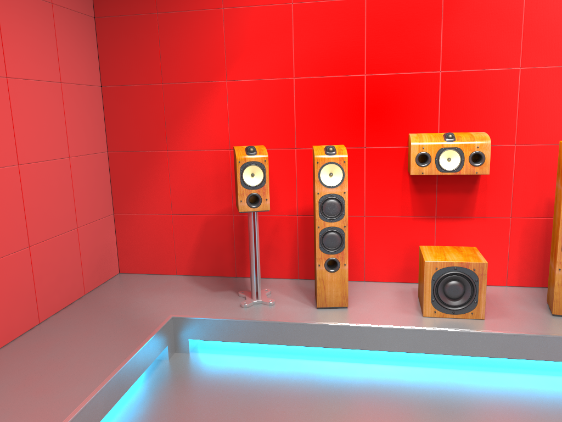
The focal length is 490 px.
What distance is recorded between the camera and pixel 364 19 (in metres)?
3.30

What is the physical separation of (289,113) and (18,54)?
175 cm

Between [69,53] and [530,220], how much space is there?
3377mm

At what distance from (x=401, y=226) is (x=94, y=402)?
7.51ft

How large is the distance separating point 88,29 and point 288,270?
231 centimetres

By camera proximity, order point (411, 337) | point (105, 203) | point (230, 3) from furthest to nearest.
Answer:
1. point (105, 203)
2. point (230, 3)
3. point (411, 337)

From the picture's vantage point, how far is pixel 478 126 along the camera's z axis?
10.8ft

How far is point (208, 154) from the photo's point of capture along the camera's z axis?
369 centimetres

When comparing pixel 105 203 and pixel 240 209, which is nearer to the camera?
pixel 240 209

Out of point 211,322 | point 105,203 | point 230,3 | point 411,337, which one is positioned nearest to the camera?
point 411,337

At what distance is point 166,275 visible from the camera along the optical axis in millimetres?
3953

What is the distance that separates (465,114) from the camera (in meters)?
3.30

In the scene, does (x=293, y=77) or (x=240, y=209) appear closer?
(x=240, y=209)

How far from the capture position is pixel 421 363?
294 cm

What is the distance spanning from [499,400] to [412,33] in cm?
231

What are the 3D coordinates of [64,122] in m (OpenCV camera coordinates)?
(-1.47, -0.60, 3.30)

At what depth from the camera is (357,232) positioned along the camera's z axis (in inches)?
141

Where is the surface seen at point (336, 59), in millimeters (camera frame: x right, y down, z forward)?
(387, -1051, 3383)

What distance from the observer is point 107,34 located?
12.0ft

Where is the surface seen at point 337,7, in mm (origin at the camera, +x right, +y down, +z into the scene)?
(383, -1382, 3316)

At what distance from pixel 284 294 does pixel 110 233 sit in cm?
151

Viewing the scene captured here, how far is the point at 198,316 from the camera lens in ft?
10.2
